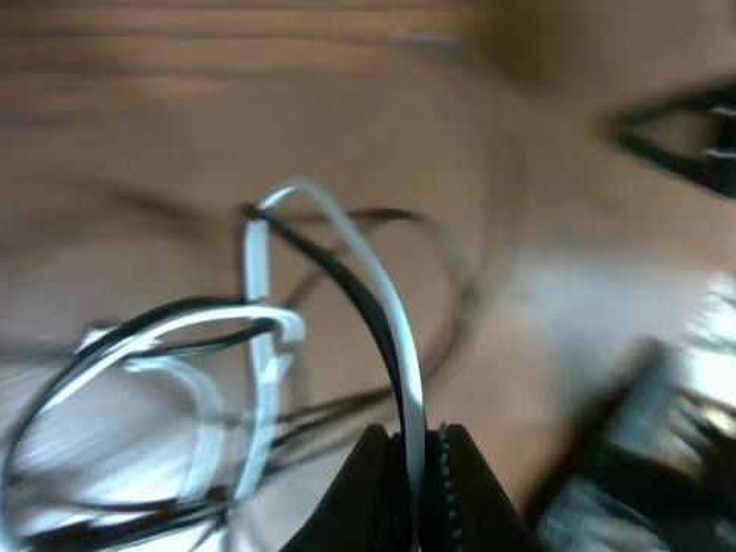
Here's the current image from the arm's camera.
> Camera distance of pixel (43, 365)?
220mm
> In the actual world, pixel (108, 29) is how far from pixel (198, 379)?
165mm
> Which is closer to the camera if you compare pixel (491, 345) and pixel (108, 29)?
Pixel (108, 29)
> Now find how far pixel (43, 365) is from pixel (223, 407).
81mm
